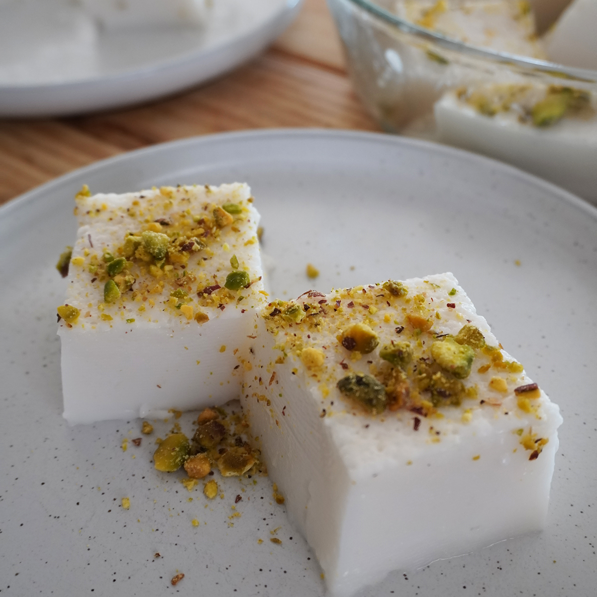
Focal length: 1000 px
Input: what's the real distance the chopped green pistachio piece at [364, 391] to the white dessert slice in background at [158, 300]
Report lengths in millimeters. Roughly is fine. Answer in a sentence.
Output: The chopped green pistachio piece at [364, 391] and the white dessert slice in background at [158, 300] sit about 57 millimetres from each other.
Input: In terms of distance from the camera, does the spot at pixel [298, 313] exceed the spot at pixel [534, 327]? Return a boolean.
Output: False
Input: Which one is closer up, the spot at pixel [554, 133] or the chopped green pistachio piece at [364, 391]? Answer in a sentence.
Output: The spot at pixel [554, 133] and the chopped green pistachio piece at [364, 391] differ in depth, and the closer of them is the chopped green pistachio piece at [364, 391].
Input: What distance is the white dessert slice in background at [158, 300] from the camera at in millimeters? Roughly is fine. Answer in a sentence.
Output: Seen from the camera, the white dessert slice in background at [158, 300] lies at a depth of 232 millimetres.
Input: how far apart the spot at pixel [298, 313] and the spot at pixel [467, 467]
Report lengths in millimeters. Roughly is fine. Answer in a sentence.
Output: The distance separating the spot at pixel [298, 313] and the spot at pixel [467, 467] is roughly 50 millimetres.
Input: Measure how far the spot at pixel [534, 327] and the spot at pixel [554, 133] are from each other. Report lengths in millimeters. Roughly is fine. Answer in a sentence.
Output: The 3D distance between the spot at pixel [534, 327] and the spot at pixel [554, 133] comes to 64 millimetres.
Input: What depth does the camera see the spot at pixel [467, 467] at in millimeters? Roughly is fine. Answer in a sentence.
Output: The depth of the spot at pixel [467, 467] is 204 millimetres.
